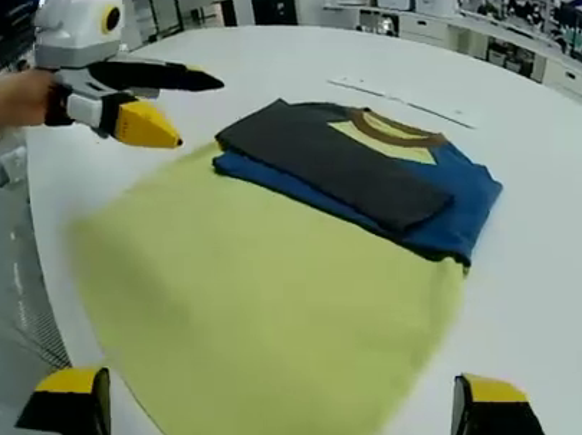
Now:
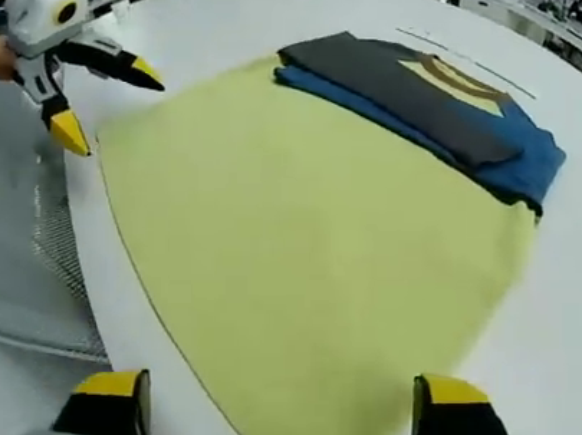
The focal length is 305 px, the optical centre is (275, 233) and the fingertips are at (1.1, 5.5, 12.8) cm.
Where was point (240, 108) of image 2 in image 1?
[185, 206]
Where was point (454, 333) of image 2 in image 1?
[384, 394]
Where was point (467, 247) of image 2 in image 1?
[393, 315]
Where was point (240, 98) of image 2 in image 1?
[184, 194]
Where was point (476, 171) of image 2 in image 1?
[403, 236]
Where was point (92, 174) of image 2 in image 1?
[65, 279]
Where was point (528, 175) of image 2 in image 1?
[457, 225]
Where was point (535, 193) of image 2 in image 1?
[463, 245]
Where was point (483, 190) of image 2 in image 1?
[410, 252]
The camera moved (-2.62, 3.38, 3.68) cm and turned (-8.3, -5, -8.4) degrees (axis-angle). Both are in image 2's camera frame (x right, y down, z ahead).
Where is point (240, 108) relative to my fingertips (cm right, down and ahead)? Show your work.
Same point in image 1: (185, 206)
Lens distortion: too large to triangulate
Estimated depth: about 27.1 cm
Right of the camera: about -3.3 cm
Down from the camera: about -11.9 cm
From the fingertips = (right, down, depth) - fingertips = (-3.3, -11.9, 27.1) - (1.1, 5.5, 12.8) = (-4.4, -17.4, 14.3) cm
Between the fingers? no
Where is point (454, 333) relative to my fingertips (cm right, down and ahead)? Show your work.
Same point in image 1: (384, 394)
Lens distortion: too large to triangulate
Estimated depth: about 13.5 cm
Right of the camera: about 9.5 cm
Down from the camera: about 5.3 cm
From the fingertips = (right, down, depth) - fingertips = (9.5, 5.3, 13.5) - (1.1, 5.5, 12.8) = (8.4, -0.2, 0.7) cm
Between the fingers? no
